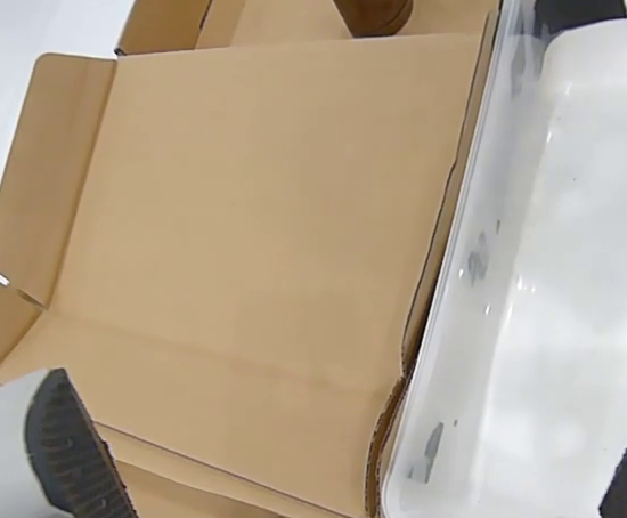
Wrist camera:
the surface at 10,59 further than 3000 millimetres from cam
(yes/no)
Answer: No.
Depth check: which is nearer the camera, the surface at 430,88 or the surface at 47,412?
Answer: The surface at 47,412.
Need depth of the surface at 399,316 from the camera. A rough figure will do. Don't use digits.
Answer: Two hundred eighty-eight millimetres.
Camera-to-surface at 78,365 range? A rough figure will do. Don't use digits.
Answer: Three hundred seventy-three millimetres.
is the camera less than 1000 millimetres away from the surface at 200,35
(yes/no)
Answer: Yes.
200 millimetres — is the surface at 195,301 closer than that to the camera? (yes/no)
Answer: No.
